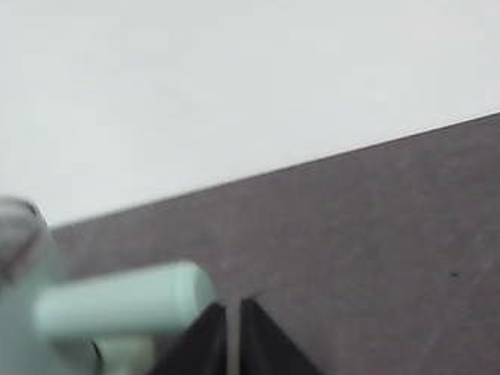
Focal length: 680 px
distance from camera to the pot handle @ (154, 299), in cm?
I'd say 31.1 centimetres.
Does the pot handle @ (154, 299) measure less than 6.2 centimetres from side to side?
Yes.
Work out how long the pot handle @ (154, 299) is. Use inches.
I make the pot handle @ (154, 299) about 3.5 inches.
